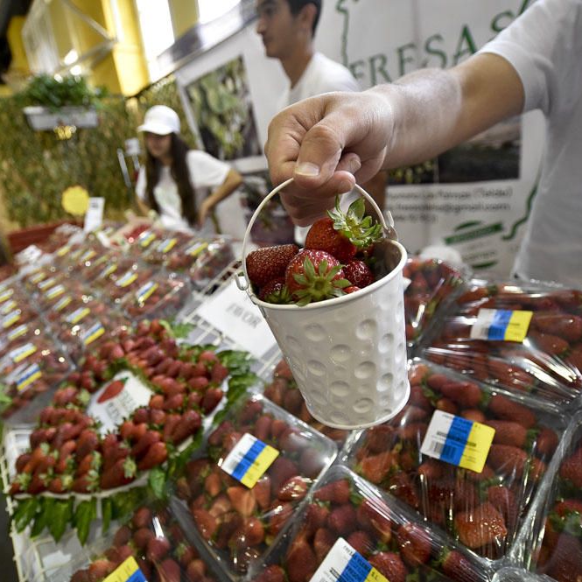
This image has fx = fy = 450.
How long is the white metal bucket, as best you can tell? Tell me briefly.
Answer:
around 6.7in
Which one is deeper in the image, the clear plastic packaging located at x=449, y=480 or the red strawberry located at x=346, y=231? Tell me briefly.
Answer:
That's the clear plastic packaging.
narrower than 10in, the clear plastic packaging located at x=449, y=480?
Answer:
yep
Judging by the image, how wide do you think the red strawberry located at x=346, y=231 is? Tell me briefly.
Answer:
My estimate is 1.6in.
What's the distance from my viewpoint to the white metal bucket? Tell me briefly.
Answer:
The white metal bucket sits about 11.3in away.
